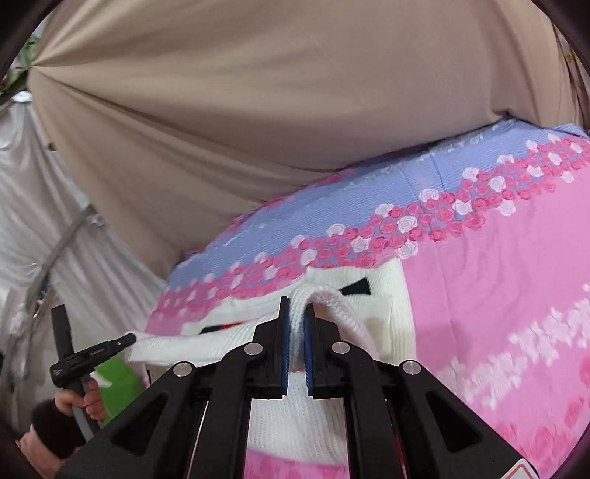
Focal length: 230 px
Of the spot at column 255, row 156 and the spot at column 270, row 279, the camera is closer to the spot at column 270, row 279.
The distance from the camera to the spot at column 280, row 91 is 37.8 cm.
The spot at column 301, row 236 appears at a camera distance of 50.0 cm.
The distance from the camera to the spot at column 433, row 353 is 20.9 cm.
